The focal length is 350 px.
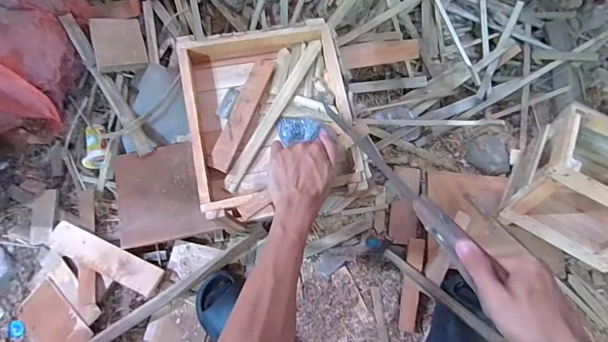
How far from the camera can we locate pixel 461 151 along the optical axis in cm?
80.1

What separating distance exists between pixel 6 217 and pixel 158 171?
1.229 ft

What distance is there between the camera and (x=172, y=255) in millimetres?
752

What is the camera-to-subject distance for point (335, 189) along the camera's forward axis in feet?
1.653

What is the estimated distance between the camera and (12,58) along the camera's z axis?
0.739m

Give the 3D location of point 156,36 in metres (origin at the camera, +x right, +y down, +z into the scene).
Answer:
(-0.360, -0.329, 0.861)

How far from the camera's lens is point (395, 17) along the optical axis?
0.817 meters

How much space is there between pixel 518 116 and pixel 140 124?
861 millimetres

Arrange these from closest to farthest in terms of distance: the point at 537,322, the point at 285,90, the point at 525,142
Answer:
the point at 537,322 < the point at 285,90 < the point at 525,142

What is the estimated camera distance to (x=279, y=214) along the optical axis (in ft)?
1.357

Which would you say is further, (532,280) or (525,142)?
(525,142)

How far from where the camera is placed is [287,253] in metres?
0.367

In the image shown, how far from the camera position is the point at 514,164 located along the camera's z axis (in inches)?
30.21

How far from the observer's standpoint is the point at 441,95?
0.829m

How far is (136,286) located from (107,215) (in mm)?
197

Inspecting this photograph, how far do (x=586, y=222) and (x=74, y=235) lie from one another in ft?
3.299

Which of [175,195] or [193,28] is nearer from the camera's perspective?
[175,195]

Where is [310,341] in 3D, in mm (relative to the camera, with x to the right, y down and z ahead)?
(14, 345, 715)

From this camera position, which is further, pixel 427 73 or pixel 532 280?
pixel 427 73

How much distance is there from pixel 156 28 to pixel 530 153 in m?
0.889

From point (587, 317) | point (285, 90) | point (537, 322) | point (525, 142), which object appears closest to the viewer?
point (537, 322)

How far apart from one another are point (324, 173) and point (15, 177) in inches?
31.31

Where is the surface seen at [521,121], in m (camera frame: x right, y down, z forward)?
(0.508, -0.117, 0.824)
